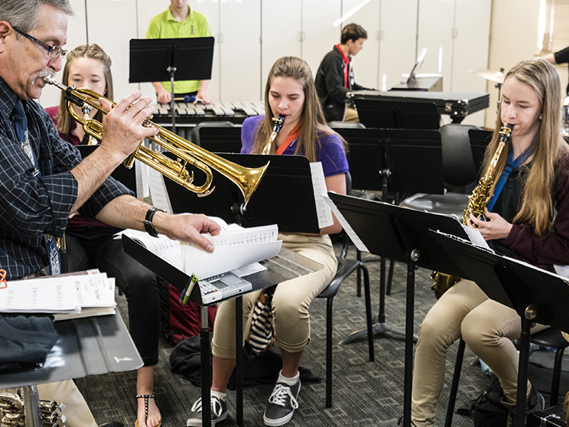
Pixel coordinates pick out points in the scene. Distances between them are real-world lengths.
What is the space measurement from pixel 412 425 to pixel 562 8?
7572mm

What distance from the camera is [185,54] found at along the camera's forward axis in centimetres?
534

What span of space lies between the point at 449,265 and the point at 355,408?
122 cm

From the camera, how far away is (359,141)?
3.93m

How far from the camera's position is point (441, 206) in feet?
12.7

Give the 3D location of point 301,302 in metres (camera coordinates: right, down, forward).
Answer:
(0.07, 0.37, 3.01)

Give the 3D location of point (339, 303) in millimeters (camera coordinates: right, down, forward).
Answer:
(337, 553, 4535)

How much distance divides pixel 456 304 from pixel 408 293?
37 centimetres

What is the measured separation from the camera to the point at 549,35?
9251 millimetres

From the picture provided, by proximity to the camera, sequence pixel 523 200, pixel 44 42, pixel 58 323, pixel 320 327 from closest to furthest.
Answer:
1. pixel 58 323
2. pixel 44 42
3. pixel 523 200
4. pixel 320 327

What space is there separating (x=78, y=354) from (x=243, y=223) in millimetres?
1638

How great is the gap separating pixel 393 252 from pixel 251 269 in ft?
1.67

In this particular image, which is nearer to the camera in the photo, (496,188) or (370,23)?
(496,188)

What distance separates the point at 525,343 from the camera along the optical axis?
206cm

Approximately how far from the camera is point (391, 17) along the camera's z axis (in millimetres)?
9261

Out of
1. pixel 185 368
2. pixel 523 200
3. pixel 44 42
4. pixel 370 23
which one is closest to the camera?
pixel 44 42

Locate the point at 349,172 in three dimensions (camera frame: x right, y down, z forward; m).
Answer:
(0.34, -0.21, 3.86)

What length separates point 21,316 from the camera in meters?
1.47

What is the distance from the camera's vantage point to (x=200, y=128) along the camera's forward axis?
4.34 metres

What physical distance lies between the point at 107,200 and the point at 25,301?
30.0 inches

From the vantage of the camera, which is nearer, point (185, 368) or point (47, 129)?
point (47, 129)

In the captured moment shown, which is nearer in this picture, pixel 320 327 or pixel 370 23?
pixel 320 327

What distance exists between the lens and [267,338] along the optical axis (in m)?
3.31
